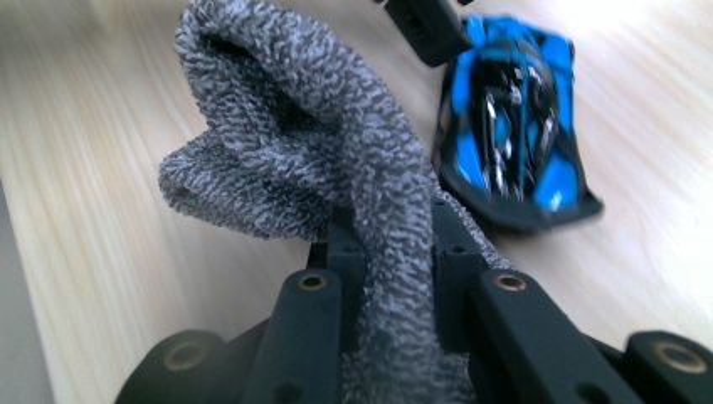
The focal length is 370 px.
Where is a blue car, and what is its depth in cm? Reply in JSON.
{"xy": [507, 152], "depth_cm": 16.3}
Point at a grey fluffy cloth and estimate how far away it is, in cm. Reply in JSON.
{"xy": [308, 147], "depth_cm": 9.2}
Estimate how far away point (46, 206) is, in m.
0.17
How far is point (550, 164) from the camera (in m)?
0.16
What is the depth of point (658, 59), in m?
0.24
